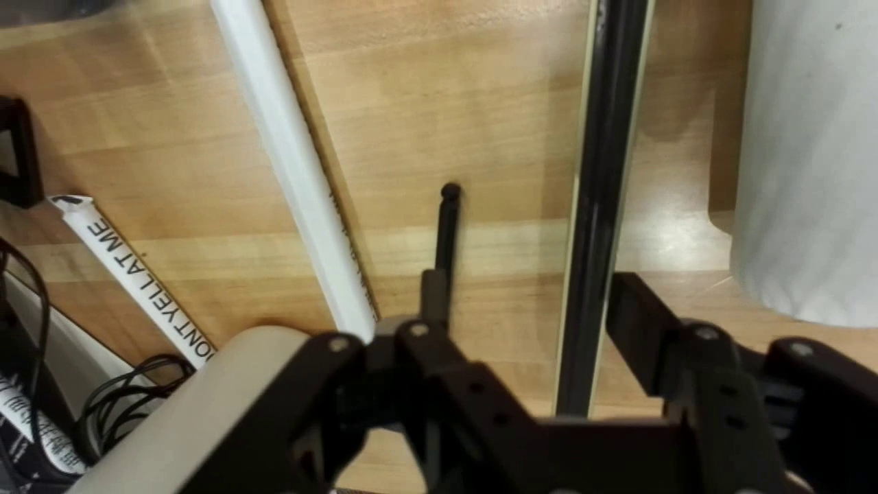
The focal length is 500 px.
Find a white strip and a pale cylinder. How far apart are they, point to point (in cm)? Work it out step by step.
White strip: at (295, 158), depth ≈ 21.7 cm
Pale cylinder: at (199, 412), depth ≈ 23.2 cm
Offset across the image ≈ 12.4 cm
Depth offset = 23.2 - 21.7 = 1.5 cm
Straight-line distance = √(offset across the image² + depth offset²) = √(12.4² + 1.5²) = 12.5 cm
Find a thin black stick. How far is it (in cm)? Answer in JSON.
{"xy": [448, 230], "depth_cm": 22.3}
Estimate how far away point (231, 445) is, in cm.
8.5
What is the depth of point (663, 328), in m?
0.130
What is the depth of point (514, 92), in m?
0.194
